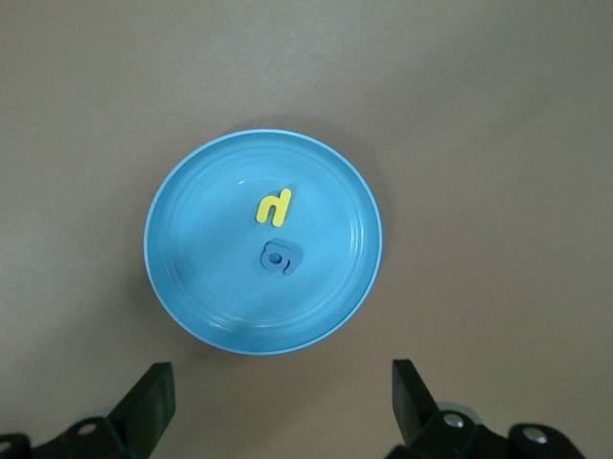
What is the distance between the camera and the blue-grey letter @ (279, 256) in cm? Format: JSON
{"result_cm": 33}

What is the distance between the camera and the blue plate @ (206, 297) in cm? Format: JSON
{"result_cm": 33}

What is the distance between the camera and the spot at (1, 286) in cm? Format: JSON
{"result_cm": 31}

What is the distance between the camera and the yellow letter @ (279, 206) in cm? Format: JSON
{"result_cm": 31}

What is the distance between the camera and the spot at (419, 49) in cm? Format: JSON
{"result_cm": 31}

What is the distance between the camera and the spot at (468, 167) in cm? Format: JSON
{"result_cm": 34}

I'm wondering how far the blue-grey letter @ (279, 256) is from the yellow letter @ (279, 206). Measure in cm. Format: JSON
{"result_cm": 5}

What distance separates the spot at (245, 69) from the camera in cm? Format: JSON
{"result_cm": 29}

